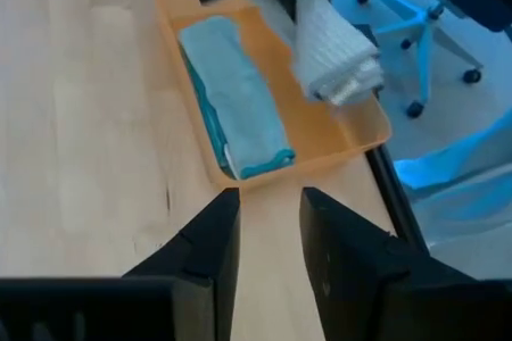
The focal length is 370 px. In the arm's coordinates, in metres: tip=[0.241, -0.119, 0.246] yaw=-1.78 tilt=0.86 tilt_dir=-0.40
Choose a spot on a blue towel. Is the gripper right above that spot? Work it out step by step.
Blue towel: at (238, 94)
Spot straight below the gripper: (184, 298)
Gap right in the picture ≈ 0.041 m
Gap up in the picture ≈ 0.203 m
Picture right, in the arm's axes = (cos(yaw), sin(yaw)) = (cos(-1.78), sin(-1.78)) = (-0.208, -0.978)
Picture up, in the arm's axes = (-sin(yaw), cos(yaw)) = (0.978, -0.208)
Move = gap right × picture right + gap up × picture up = 0.041 × (-0.208, -0.978) + 0.203 × (0.978, -0.208) = (0.190, -0.082) m
New position = tip + move = (0.241, -0.119) + (0.190, -0.082) = (0.431, -0.201) m
Distance to move = √(0.190² + (-0.082)²) = 0.207 m
Lined up (within 0.02 m)? 0.207 ≥ 0.02, so no
